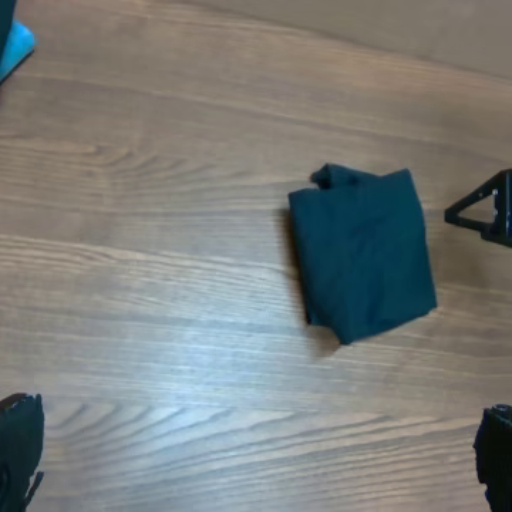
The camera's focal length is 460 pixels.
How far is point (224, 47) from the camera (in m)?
0.631
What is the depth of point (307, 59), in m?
0.663
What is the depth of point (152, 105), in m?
0.570
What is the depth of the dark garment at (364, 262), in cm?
56.0
